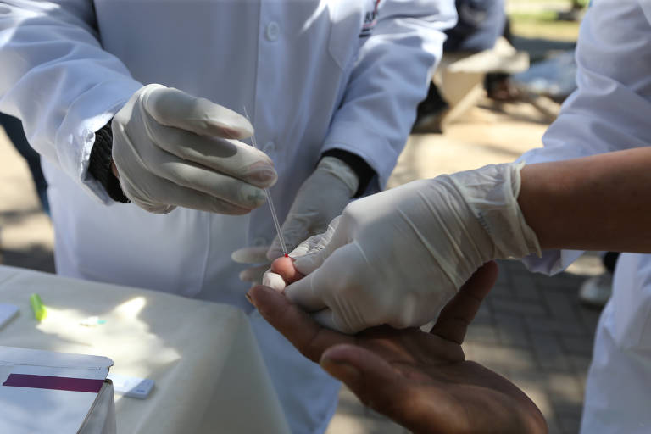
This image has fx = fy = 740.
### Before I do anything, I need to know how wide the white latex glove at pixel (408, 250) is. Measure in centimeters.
Looks like 9.2 cm.

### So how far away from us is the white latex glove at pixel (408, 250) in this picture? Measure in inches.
Approximately 20.2 in.

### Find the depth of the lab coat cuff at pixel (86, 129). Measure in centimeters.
57.1 cm or so.

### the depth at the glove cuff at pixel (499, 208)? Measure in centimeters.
Close to 51.3 cm.

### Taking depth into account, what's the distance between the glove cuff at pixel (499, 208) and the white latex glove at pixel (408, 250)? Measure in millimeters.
Estimated: 69 mm.

